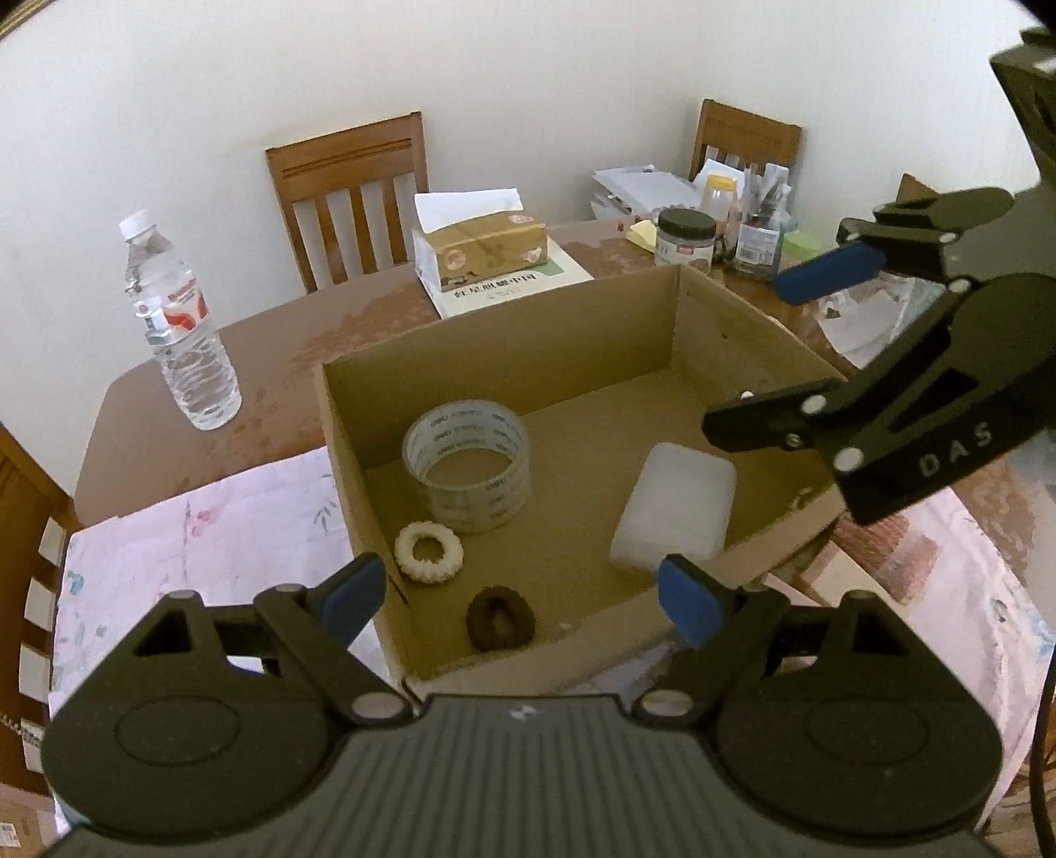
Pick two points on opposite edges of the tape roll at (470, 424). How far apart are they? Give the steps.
Physical size ≈ 9.2 cm
Opposite edges: (444, 404), (501, 524)
Size in the image = √((501 - 444)² + (524 - 404)²) = 133 px
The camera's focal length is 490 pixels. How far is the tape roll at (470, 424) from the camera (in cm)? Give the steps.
Distance from the camera = focal length × physical size / size in the image = 490 × 9.2 / 133 = 33.9 cm
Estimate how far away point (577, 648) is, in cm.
17.9
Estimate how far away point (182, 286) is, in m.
0.328
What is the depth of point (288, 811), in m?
0.036
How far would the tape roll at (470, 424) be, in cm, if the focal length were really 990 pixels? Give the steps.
Distance from the camera = focal length × physical size / size in the image = 990 × 9.2 / 133 = 68.5 cm
